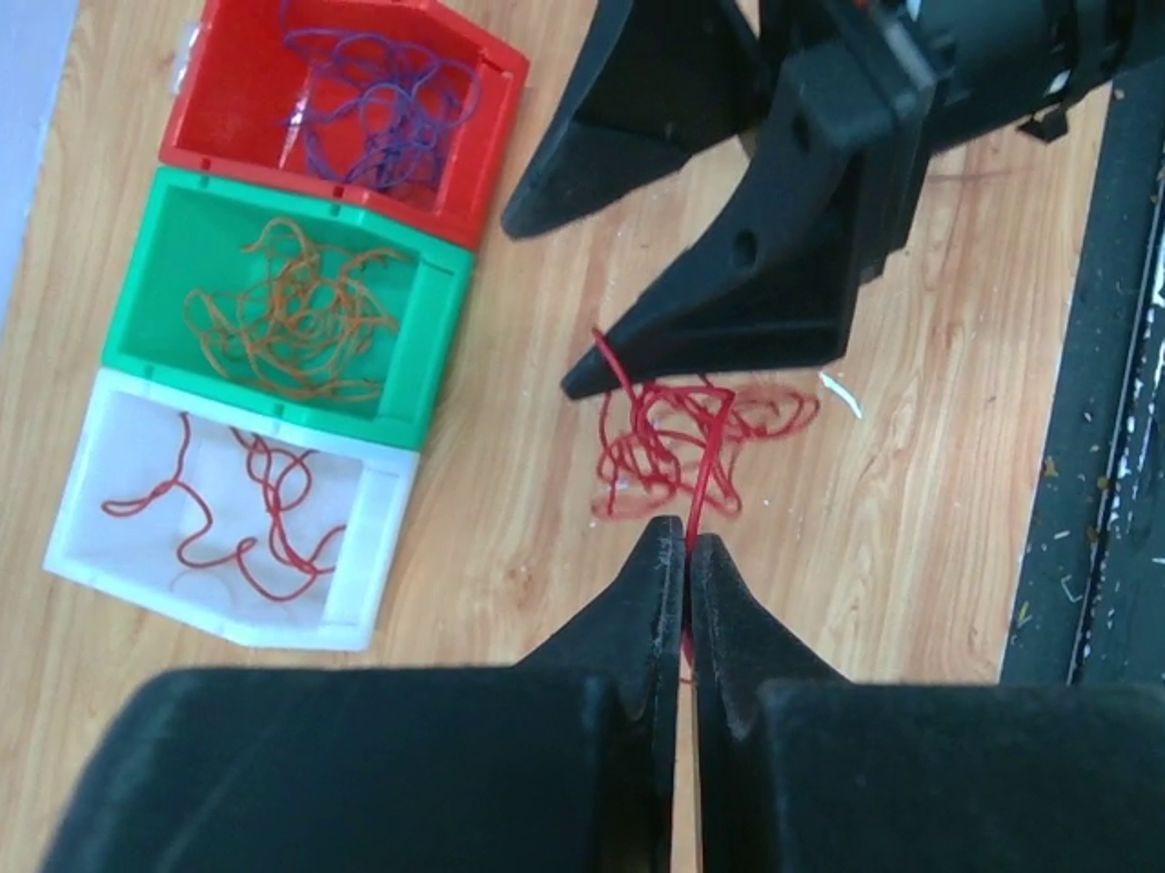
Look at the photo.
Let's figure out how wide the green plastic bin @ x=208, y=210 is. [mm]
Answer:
Approximately 119 millimeters.
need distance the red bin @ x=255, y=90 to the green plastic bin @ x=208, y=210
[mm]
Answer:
Roughly 83 millimeters.
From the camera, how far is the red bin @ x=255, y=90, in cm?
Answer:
48.2 centimeters.
